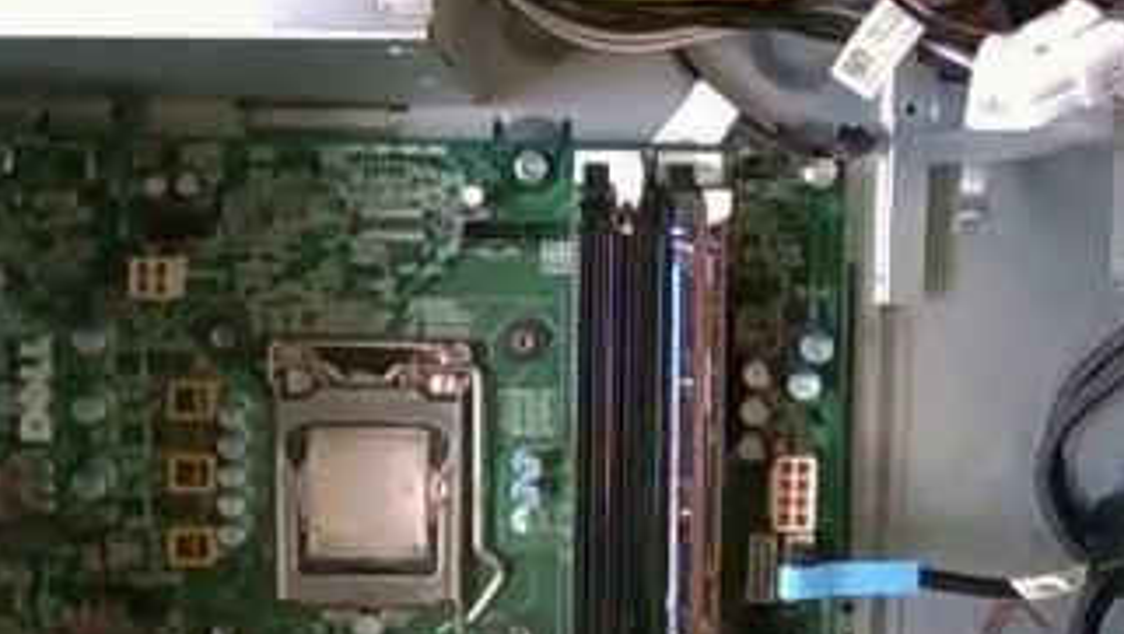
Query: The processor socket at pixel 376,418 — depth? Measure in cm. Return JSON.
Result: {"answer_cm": 34.3}
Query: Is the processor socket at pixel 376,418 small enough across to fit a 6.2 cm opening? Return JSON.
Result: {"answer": true}
